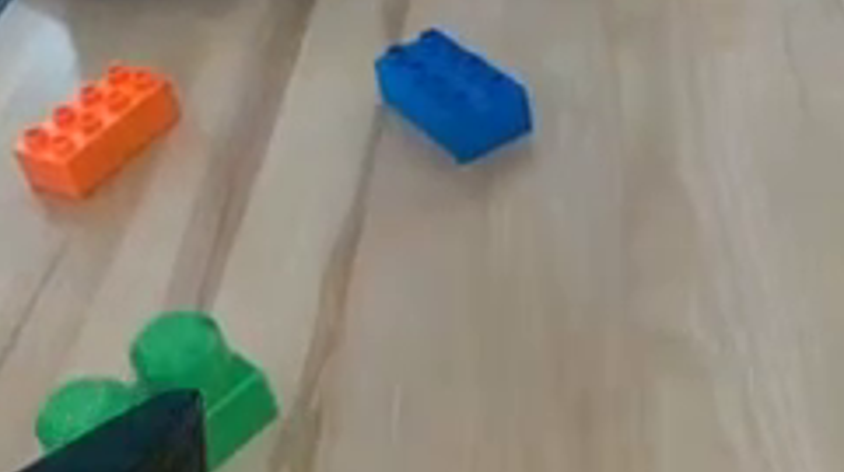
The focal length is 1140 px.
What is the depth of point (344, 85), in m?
0.469
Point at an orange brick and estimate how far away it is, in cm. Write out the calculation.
Position in the image: (117, 117)
Edges: (29, 183), (166, 80)
Span in the image = sqrt((166 - 29)^2 + (183 - 80)^2) = 171 px
Actual span: about 6.7 cm
Distance from the camera = focal length * actual span / span in the image = 1140 * 6.7 / 171 = 44.7 cm
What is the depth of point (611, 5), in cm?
48.0
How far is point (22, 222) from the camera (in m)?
0.433
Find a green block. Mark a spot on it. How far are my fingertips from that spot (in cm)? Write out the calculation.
Where the fingertips would meet: at (547, 436), depth: about 10.9 cm
Green block: at (187, 358), depth: about 30.8 cm
Ahead = object depth - fingertip depth = 30.8 - 10.9 = 19.9 cm
Right of the fingertips: about -7.8 cm
Down from the fingertips: about 1.3 cm
Distance = sqrt(ahead^2 + right^2 + down^2) = sqrt(19.9^2 + (-7.8)^2 + 1.3^2) = 21.4 cm
